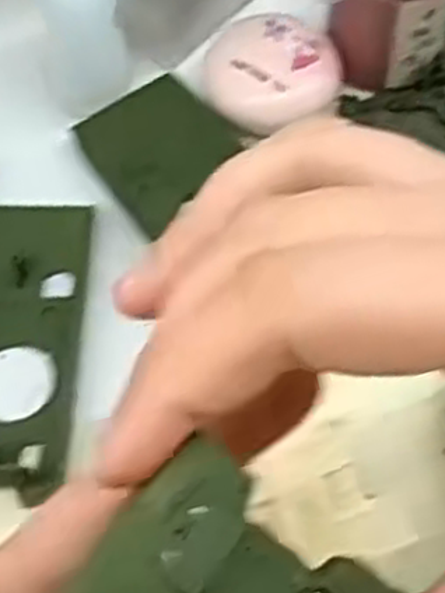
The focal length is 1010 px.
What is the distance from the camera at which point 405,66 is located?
36.0cm

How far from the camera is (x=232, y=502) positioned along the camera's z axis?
158mm

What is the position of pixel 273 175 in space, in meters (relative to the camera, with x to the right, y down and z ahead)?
(0.009, -0.022, 0.181)

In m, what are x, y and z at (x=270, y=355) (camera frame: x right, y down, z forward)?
(0.007, 0.009, 0.151)

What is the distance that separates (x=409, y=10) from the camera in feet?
1.115

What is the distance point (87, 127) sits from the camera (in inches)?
14.40

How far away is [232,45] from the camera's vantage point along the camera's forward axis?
1.195ft

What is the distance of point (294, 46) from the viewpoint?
35.7cm

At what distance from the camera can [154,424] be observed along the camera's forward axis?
0.518 feet

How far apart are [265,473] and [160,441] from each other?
13.1 centimetres

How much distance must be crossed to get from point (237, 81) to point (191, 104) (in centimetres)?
2.0

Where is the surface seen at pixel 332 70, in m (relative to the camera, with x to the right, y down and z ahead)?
(0.040, -0.082, 0.362)

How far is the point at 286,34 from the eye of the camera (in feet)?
1.184

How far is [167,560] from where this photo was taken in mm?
156
